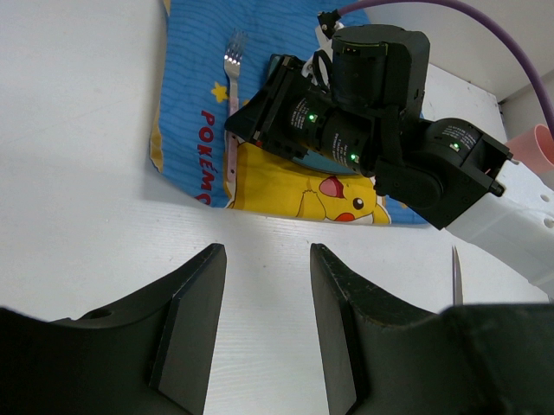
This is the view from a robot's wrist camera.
Using depth, how far is point x=536, y=142 from point x=436, y=361? No need to be exact. Answer in a sentence.
In the real scene, point x=536, y=142 and point x=436, y=361 are separated by 0.70 m, point to point.
Q: distance between point x=80, y=71 and point x=125, y=211? No need to be exact. Answer in a sentence.
From point x=80, y=71 to point x=125, y=211 it is 0.17 m.
Tell me the distance between point x=186, y=273 and point x=300, y=22. No need to be exact. Answer in a sentence.
In the real scene, point x=186, y=273 and point x=300, y=22 are separated by 0.53 m, point to point.
I'd like to know how much farther point x=300, y=22 is than point x=80, y=71 from where the camera is. No need to be exact. Answer in a sentence.
The additional distance from the camera to point x=300, y=22, beyond point x=80, y=71, is 0.15 m.
For this image, determine the depth of point x=536, y=142. No need to be exact. Answer in a sentence.
The z-distance from the camera to point x=536, y=142 is 0.58 m.
Which is farther away in this picture, point x=436, y=361 or point x=231, y=178? Answer in a sentence.
Between point x=436, y=361 and point x=231, y=178, the object deeper in the scene is point x=231, y=178.
What's the z-distance of point x=125, y=211 from the camera? No need to be exact. Answer in a sentence.
Point x=125, y=211 is at a depth of 0.35 m.
For this image, determine the depth of point x=186, y=273. No need to be exact. Answer in a sentence.
The depth at point x=186, y=273 is 0.10 m.
